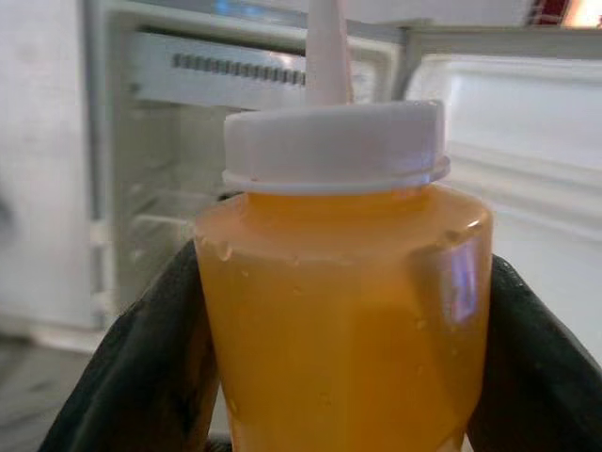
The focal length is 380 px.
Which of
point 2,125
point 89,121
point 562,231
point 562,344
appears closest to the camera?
point 562,344

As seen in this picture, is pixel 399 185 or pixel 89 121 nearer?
pixel 399 185

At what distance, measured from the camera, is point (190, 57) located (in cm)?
54.3

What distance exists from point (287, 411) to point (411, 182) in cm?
4.3

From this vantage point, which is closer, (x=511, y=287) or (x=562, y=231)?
(x=511, y=287)

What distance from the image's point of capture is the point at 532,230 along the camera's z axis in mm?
369

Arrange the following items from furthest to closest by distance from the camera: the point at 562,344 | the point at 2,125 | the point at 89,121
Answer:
the point at 2,125 > the point at 89,121 > the point at 562,344

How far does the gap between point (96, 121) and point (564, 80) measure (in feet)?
1.75

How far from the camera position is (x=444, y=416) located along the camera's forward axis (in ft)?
0.21

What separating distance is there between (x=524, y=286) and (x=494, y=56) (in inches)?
15.30

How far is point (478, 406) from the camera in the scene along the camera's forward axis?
0.224 feet

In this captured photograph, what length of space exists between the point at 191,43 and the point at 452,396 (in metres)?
0.58

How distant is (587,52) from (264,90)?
381mm

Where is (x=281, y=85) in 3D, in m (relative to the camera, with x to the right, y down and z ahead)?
(-0.029, -0.199, 0.556)

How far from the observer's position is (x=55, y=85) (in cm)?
88.1

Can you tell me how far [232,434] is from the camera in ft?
0.23

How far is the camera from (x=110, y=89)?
0.53 m

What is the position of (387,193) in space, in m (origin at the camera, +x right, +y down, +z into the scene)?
(0.014, -0.004, 0.061)

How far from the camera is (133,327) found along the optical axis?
6.0 centimetres

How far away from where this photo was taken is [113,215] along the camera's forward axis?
57.4cm

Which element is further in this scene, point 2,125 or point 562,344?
point 2,125

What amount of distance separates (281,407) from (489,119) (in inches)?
15.76

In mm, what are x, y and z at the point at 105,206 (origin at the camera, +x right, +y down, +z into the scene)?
(-285, -21, 550)
